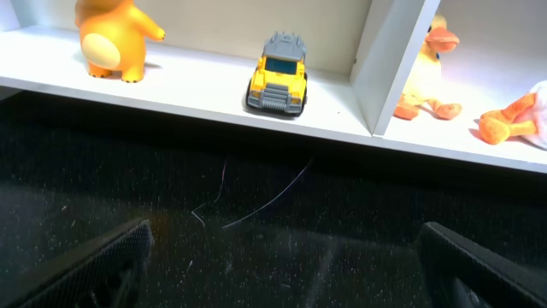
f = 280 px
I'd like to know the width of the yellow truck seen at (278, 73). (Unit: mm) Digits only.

51

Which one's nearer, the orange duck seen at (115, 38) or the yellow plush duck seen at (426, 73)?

orange duck

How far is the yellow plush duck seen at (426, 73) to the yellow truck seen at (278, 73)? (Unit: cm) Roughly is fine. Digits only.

19

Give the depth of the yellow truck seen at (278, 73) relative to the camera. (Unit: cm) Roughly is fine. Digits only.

28

